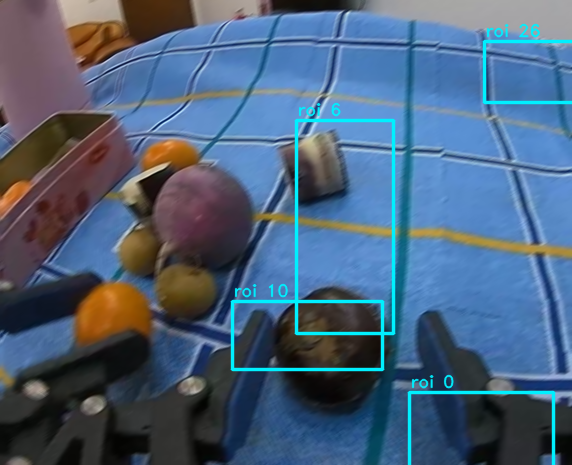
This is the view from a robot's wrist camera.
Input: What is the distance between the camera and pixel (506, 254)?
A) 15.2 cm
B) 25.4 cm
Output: A)
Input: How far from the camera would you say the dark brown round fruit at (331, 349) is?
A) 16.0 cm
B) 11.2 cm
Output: B)
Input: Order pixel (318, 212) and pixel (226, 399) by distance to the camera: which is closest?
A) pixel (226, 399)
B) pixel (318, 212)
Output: A)
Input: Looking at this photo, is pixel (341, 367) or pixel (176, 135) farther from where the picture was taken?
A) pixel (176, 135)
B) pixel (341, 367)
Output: A)
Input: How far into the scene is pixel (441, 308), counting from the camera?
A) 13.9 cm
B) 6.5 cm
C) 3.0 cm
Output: A)
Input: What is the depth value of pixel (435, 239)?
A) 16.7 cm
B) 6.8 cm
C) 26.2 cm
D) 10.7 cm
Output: A)
